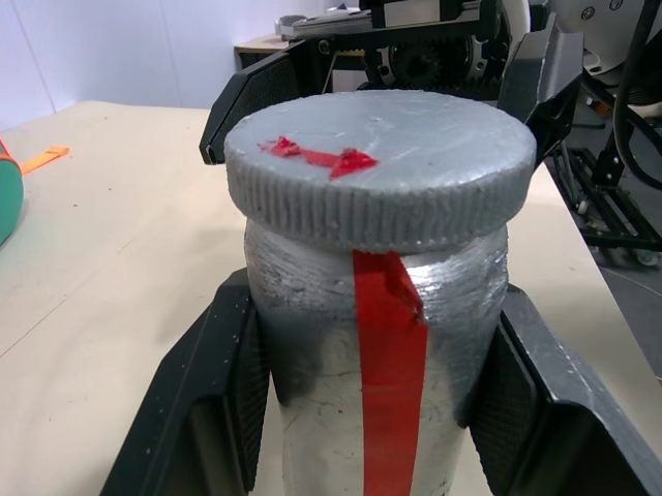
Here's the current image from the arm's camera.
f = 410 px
### If I'm looking through this camera, how far away is the grey lid at (377, 156)? Answer in centimeters.
6 centimetres

### Using depth, how far is point (527, 335) from the grey lid at (377, 156)? Answer in centimeters.
4 centimetres

### Work out which of point (174, 369) and point (372, 37) is closer to the camera.
point (174, 369)

### does the red strip at (389, 341) exceed 9 centimetres in distance from the camera
Reply YES or NO.
NO

### Could you figure out which of point (431, 413) and point (520, 22) is farther away?
point (520, 22)

### please estimate depth for point (282, 359)
Answer in centimeters.
7 centimetres

